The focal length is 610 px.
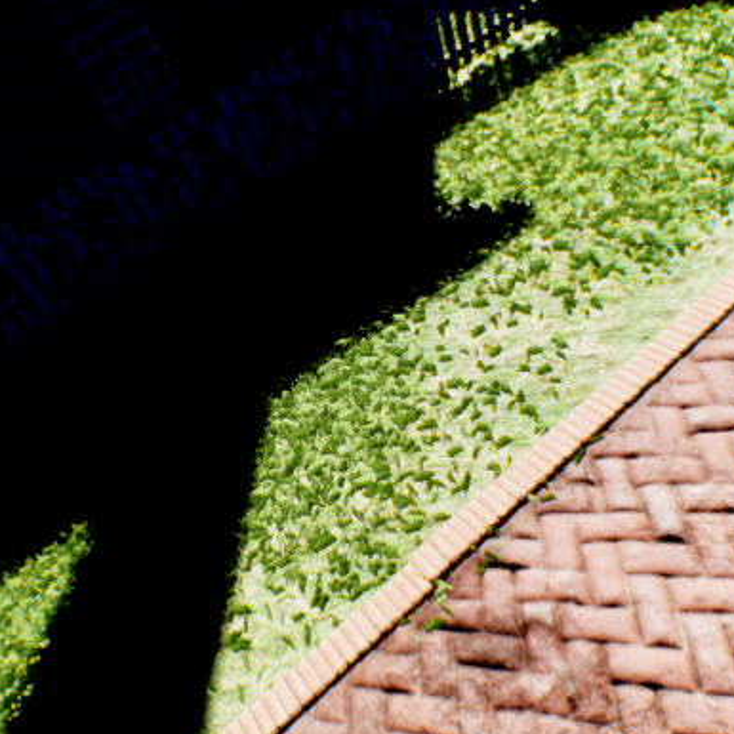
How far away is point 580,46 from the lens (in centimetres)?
745

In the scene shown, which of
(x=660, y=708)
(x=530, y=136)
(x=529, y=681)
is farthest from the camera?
(x=530, y=136)

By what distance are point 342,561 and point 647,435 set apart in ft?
5.93

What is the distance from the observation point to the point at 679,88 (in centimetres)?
592

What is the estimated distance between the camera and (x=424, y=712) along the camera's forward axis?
9.25ft

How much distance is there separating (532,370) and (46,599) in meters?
3.43

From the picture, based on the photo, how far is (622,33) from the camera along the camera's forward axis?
24.3 ft

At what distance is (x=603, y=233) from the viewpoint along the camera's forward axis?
4.79 m

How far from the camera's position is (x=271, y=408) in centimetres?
436

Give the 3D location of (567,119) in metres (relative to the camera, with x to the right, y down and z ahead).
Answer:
(1.90, -2.41, 6.15)

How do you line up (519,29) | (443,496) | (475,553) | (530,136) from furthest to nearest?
(519,29), (530,136), (443,496), (475,553)

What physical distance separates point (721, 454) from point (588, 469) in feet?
2.07

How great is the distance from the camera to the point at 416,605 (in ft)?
10.3

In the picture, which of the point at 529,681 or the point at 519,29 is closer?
the point at 529,681

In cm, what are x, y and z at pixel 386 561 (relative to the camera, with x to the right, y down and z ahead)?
(8, 107, 339)

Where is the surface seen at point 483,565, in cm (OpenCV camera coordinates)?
(57, 101, 319)

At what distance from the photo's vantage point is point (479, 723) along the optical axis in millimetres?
2736

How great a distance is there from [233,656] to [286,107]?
541 centimetres

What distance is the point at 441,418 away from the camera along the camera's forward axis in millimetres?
4000

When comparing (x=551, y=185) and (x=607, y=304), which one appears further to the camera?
(x=551, y=185)

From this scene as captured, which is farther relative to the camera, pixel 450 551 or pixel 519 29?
pixel 519 29

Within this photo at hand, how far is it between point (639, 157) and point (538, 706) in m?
4.36

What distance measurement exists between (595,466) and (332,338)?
2.10 m
